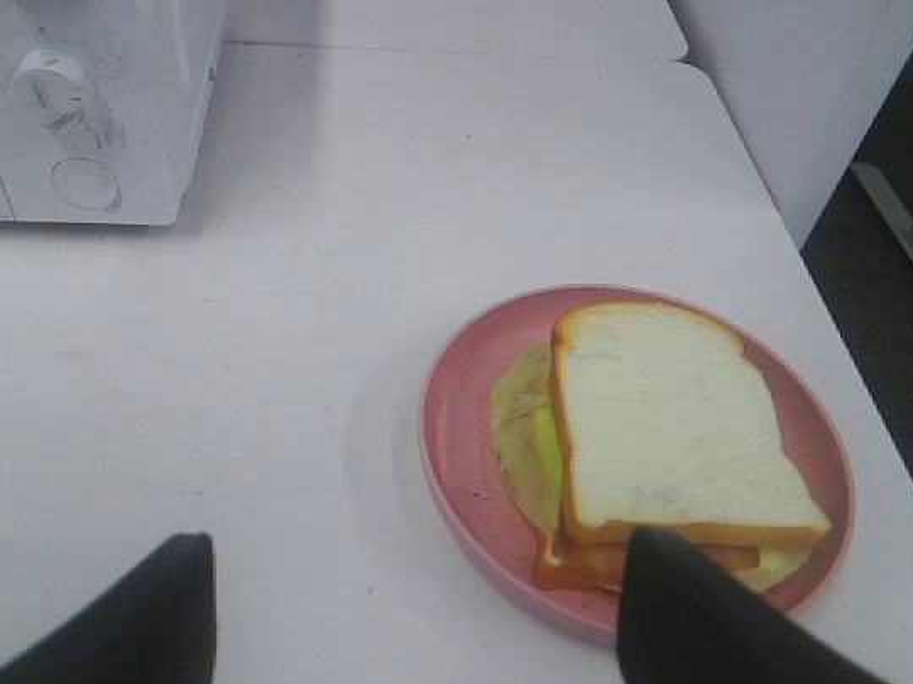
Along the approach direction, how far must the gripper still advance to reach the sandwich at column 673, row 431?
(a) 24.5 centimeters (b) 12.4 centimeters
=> a
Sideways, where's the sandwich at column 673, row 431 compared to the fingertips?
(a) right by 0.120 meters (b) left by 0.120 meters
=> a
